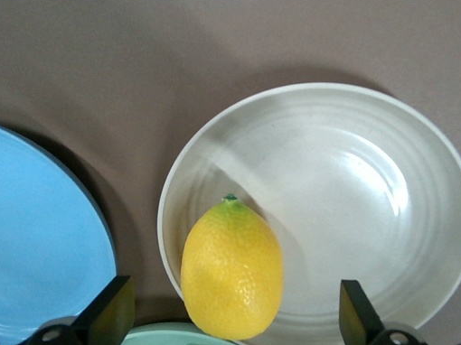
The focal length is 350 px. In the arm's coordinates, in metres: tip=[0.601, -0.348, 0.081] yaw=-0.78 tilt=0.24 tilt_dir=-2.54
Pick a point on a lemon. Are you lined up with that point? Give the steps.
Lemon: pixel (231, 269)
Going straight down, the gripper lands at: (243, 260)
Offset right in the picture ≈ -0.006 m
Offset up in the picture ≈ -0.005 m
Picture right, in the arm's axes = (cos(yaw), sin(yaw)) = (cos(-0.78), sin(-0.78)) = (0.711, -0.703)
Picture up, in the arm's axes = (-sin(yaw), cos(yaw)) = (0.703, 0.711)
Move = offset right · picture right + offset up · picture up = -0.006 · (0.711, -0.703) + (-0.005) · (0.703, 0.711) = (-0.008, 0.001) m
New position = tip + move = (0.601, -0.348) + (-0.008, 0.001) = (0.593, -0.347) m
Distance to move = √((-0.008)² + 0.001²) = 0.008 m
Lined up (within 0.02 m)? 0.008 < 0.02, so yes
